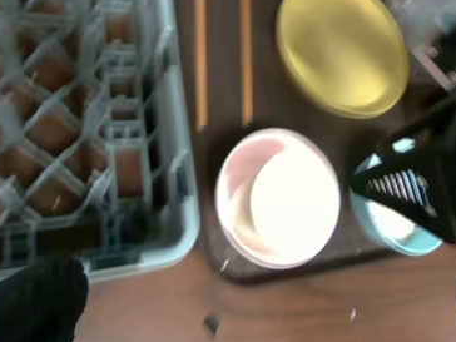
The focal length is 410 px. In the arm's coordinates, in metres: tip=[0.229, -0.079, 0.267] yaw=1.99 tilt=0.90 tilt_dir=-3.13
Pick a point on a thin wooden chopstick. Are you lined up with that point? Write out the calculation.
Thin wooden chopstick: at (246, 21)
Going straight down, the gripper lands at: (135, 274)
Gap right in the image ≈ 0.105 m
Gap up in the image ≈ 0.267 m
Image right, in the arm's axes = (cos(yaw), sin(yaw)) = (cos(1.99), sin(1.99)) = (-0.407, 0.913)
Image up, in the arm's axes = (-sin(yaw), cos(yaw)) = (-0.913, -0.407)
Move = gap right · image right + gap up · image up = 0.105 · (-0.407, 0.913) + 0.267 · (-0.913, -0.407) = (-0.287, -0.013) m
Goal = tip + move = (0.229, -0.079) + (-0.287, -0.013) = (-0.058, -0.092) m
Length of the move = √((-0.287)² + (-0.013)²) = 0.287 m
Lined up (within 0.02 m)? 0.287 ≥ 0.02, so no
